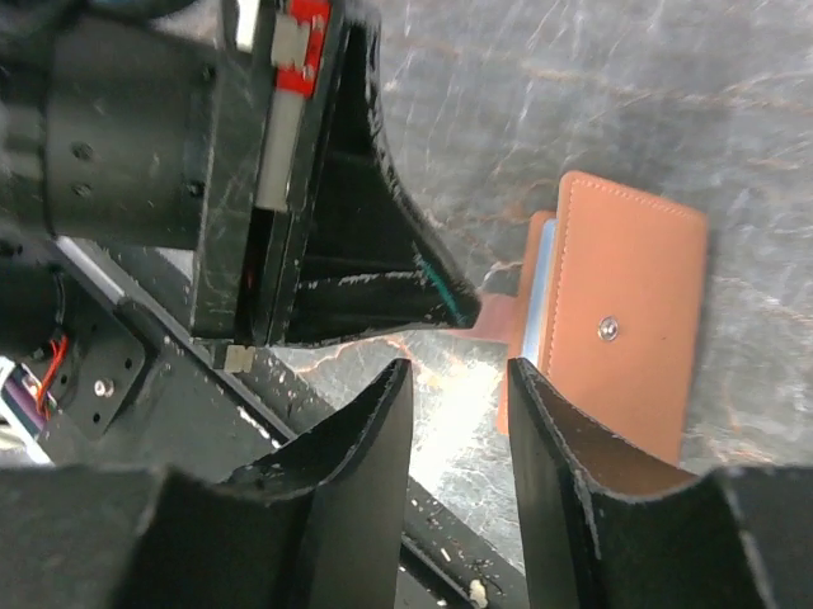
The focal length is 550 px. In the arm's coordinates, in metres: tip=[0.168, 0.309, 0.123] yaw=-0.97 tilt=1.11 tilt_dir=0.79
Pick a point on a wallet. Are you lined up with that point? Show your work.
Wallet: pixel (619, 297)
Going straight down, the gripper lands at: (546, 385)
Gap right in the image ≈ 0.038 m
Gap up in the image ≈ 0.031 m
Image right, in the arm's axes = (cos(yaw), sin(yaw)) = (cos(-0.97), sin(-0.97)) = (0.565, -0.825)
Image up, in the arm's axes = (-sin(yaw), cos(yaw)) = (0.825, 0.565)
Move = gap right * image right + gap up * image up = 0.038 * (0.565, -0.825) + 0.031 * (0.825, 0.565) = (0.047, -0.014) m
Goal = tip + move = (0.168, 0.309) + (0.047, -0.014) = (0.215, 0.295) m
Distance to move = sqrt(0.047^2 + (-0.014)^2) = 0.049 m
Lined up (within 0.02 m)? 0.049 >= 0.02, so no
